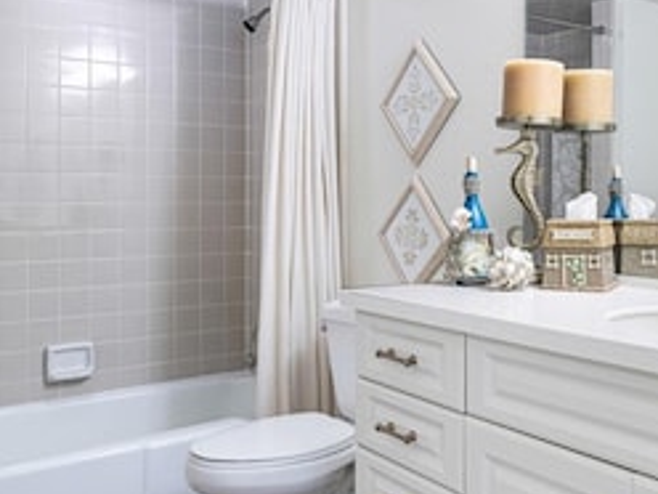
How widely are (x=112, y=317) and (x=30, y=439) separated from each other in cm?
54

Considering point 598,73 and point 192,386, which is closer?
point 598,73

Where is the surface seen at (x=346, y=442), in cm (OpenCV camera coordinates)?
(7, 57, 227)

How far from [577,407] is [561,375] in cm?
6

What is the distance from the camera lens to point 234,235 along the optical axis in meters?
3.57

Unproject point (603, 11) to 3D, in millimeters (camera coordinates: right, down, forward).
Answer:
(701, -597, 1812)

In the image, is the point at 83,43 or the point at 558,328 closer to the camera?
the point at 558,328

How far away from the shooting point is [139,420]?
330cm

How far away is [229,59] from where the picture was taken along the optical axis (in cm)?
349

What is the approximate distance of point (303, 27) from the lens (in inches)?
106

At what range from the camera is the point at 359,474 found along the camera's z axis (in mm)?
1729

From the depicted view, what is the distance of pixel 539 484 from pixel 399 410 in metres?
0.40

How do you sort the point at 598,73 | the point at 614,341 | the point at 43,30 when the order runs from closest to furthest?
the point at 614,341 → the point at 598,73 → the point at 43,30

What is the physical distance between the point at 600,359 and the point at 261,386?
1.77 metres

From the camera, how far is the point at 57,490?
2505 mm

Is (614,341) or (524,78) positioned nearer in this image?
(614,341)

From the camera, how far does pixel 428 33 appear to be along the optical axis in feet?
7.87

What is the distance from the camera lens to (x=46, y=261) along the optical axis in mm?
3182

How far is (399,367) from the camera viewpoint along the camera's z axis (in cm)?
158

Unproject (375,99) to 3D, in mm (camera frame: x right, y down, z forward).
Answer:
(180, -536, 2703)

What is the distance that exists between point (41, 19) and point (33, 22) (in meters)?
0.03

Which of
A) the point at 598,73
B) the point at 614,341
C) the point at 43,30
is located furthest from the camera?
the point at 43,30

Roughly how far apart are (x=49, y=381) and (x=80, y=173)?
83 centimetres
